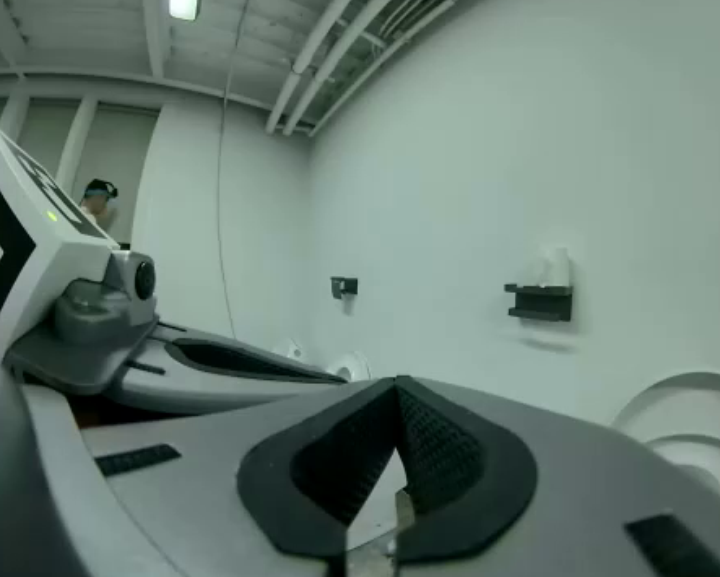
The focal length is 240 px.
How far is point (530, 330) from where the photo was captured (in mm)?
615

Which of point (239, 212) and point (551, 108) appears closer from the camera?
point (551, 108)

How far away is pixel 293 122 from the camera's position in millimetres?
2010

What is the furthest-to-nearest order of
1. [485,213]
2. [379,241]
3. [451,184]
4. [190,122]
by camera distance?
[190,122] → [379,241] → [451,184] → [485,213]

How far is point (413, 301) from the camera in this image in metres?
1.060

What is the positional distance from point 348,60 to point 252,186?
1.446m

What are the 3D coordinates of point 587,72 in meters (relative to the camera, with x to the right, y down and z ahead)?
(0.635, -0.605, 0.351)

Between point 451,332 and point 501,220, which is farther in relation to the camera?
point 451,332

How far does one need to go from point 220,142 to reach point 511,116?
251.5 centimetres

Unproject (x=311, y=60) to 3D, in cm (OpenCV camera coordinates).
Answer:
(-41.7, -163.5, 135.3)

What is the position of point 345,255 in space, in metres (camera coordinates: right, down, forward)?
(-0.100, -0.214, 1.624)

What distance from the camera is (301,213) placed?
7.893 feet

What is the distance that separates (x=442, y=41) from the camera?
0.816 meters

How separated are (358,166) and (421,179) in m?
0.663

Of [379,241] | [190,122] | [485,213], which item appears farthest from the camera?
[190,122]

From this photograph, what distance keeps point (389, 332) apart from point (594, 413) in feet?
2.963

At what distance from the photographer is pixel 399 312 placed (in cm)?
114.7

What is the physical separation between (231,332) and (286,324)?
52.1cm

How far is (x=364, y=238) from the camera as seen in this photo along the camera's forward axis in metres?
1.411

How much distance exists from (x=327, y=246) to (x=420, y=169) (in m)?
1.051

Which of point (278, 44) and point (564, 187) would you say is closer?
point (564, 187)

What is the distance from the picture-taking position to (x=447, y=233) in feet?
2.898

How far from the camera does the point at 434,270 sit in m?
0.949
